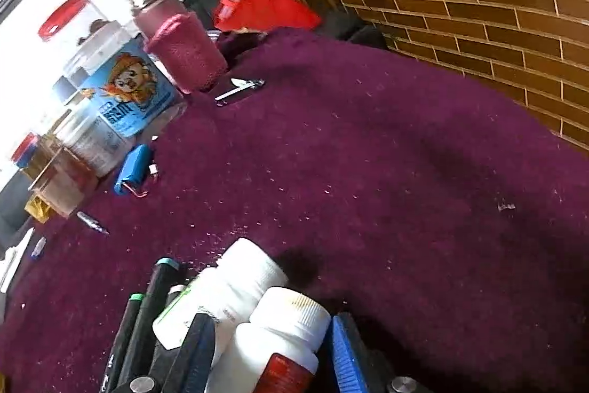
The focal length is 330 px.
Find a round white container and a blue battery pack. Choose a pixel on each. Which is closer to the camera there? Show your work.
Round white container: pixel (258, 383), depth ≈ 9.7 cm
Blue battery pack: pixel (133, 171), depth ≈ 32.3 cm
Comparison: 9.7 < 32.3
Answer: round white container
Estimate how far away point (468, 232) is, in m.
0.115
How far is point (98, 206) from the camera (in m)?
0.368
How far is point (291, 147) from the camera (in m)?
0.216
